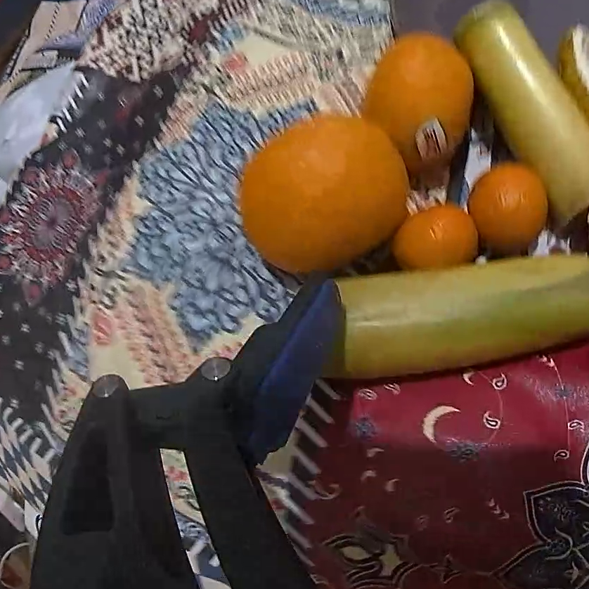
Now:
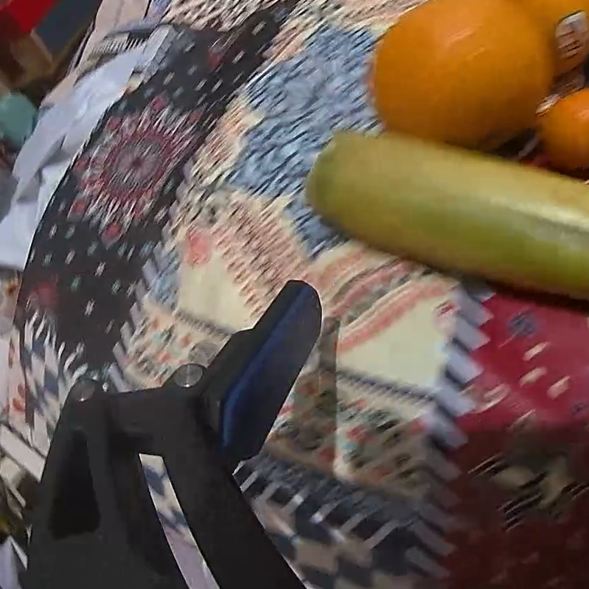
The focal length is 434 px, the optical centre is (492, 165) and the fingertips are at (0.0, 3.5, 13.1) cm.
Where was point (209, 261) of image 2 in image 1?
[112, 342]
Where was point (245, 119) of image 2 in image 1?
[137, 204]
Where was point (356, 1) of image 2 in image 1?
[241, 78]
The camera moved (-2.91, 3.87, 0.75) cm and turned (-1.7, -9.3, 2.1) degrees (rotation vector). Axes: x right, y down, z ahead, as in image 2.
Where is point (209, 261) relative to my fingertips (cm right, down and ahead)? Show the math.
In image 1: (112, 342)
Lens distortion: too large to triangulate
Depth by eye ≈ 13.5 cm
Right of the camera ≈ -10.6 cm
Down from the camera ≈ 3.6 cm
From the fingertips = (right, down, depth) − fingertips = (-10.6, 3.6, 13.5) − (0.0, 3.5, 13.1) = (-10.6, 0.1, 0.4) cm
Would closing now pinch that exact spot? no
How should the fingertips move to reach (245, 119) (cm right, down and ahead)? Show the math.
In image 1: (137, 204)
Lens distortion: too large to triangulate
Depth by eye ≈ 16.4 cm
Right of the camera ≈ -10.6 cm
Down from the camera ≈ -2.0 cm
From the fingertips = (right, down, depth) − fingertips = (-10.6, -2.0, 16.4) − (0.0, 3.5, 13.1) = (-10.6, -5.5, 3.3) cm
Would closing now pinch that exact spot? no
